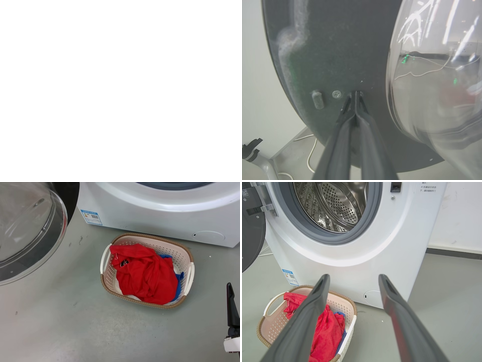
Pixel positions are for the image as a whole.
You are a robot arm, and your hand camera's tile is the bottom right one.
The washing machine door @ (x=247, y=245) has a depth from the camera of 0.377 m.
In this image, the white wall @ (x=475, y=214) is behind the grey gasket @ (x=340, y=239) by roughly 0.317 m.
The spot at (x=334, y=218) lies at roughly 0.690 m from the camera.
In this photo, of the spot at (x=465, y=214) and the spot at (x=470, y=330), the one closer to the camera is the spot at (x=470, y=330).
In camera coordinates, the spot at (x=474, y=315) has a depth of 0.557 m.
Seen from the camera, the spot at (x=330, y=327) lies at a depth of 0.402 m.
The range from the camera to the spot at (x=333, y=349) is 0.361 m.
